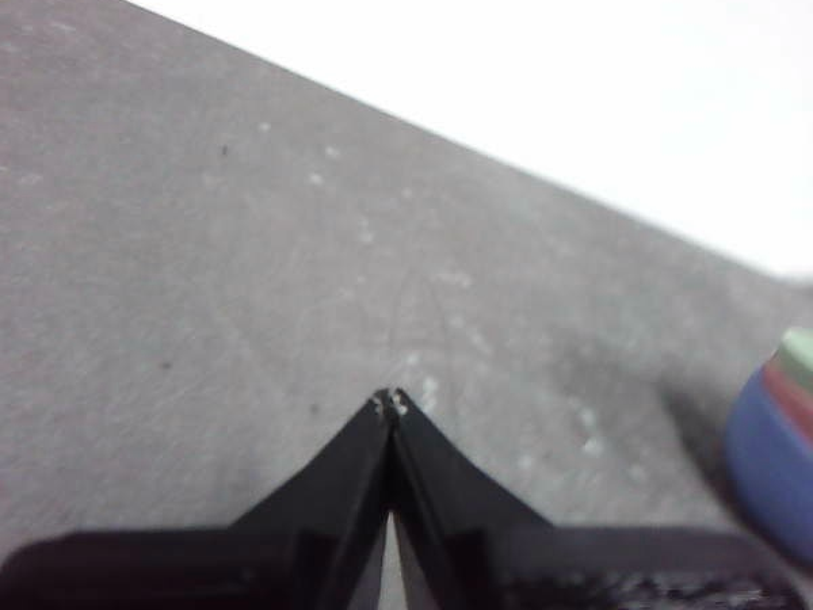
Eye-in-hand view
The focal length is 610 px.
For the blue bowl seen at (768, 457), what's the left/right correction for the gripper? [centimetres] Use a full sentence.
The horizontal offset in the image from the tool tip to the blue bowl is 23.2 cm to the right.
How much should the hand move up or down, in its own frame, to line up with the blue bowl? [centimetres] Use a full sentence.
In the gripper's frame, the blue bowl's up/down displacement from the approach line is 16.0 cm down.
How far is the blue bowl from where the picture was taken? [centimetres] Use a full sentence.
As far as I can tell, the blue bowl is 37.9 cm from the camera.
